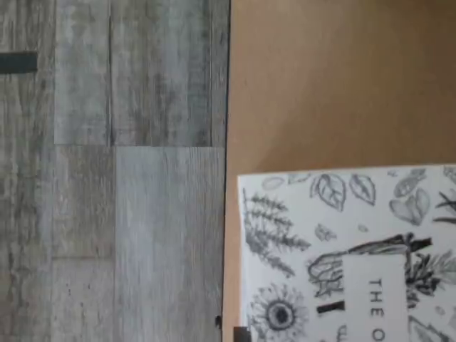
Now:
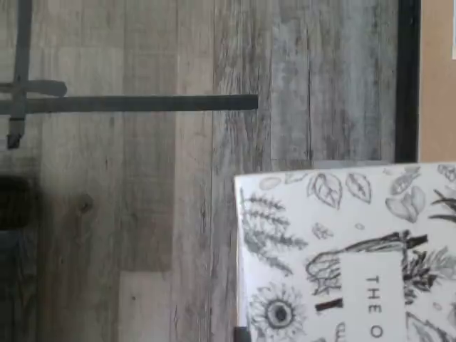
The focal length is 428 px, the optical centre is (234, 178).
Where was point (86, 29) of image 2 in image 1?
out of view
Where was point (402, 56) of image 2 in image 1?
out of view
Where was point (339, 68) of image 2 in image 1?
[153, 12]
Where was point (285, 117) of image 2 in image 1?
[75, 83]
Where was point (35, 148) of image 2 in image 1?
out of view
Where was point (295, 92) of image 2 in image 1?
[90, 48]
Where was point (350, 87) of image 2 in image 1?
[168, 40]
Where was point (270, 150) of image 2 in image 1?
[54, 131]
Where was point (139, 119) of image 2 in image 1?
out of view
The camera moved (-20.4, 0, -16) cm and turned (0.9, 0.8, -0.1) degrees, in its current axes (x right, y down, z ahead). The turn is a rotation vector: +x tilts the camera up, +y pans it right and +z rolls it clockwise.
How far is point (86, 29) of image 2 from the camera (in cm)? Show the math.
In image 1: out of view, so can't triangulate
Depth ≈ 53.8 cm
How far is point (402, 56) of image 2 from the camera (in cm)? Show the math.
In image 1: out of view, so can't triangulate
Depth ≈ 52.4 cm
